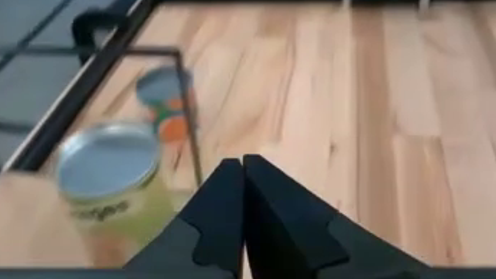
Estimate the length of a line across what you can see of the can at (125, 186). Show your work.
Physical size: about 5.6 cm
Opposite edges: (71, 212), (158, 171)
Size in pixels = sqrt((158 - 71)^2 + (212 - 171)^2) = 96 px
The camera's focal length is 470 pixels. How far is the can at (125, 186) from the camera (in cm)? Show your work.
Depth = focal length * physical size / size in pixels = 470 * 5.6 / 96 = 27.4 cm
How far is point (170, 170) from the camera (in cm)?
46.8
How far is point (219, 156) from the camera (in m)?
0.476
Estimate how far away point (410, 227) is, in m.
0.376
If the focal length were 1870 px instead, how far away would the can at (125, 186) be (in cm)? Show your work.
Depth = focal length * physical size / size in pixels = 1870 * 5.6 / 96 = 109.1 cm
